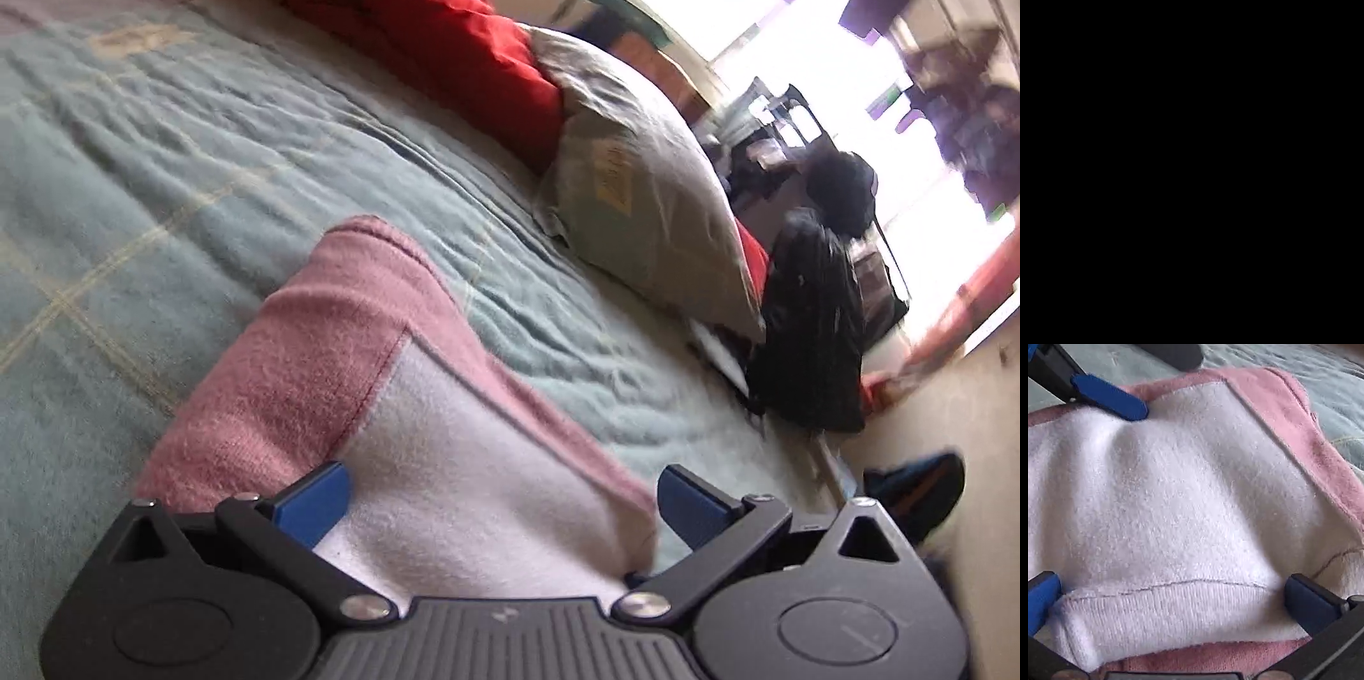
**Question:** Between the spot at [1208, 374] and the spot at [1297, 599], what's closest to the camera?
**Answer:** The spot at [1297, 599]

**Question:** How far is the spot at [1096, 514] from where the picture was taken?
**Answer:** 16.6 cm

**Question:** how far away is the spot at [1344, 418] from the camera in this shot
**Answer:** 33.9 cm

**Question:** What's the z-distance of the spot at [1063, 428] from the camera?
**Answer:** 22.3 cm

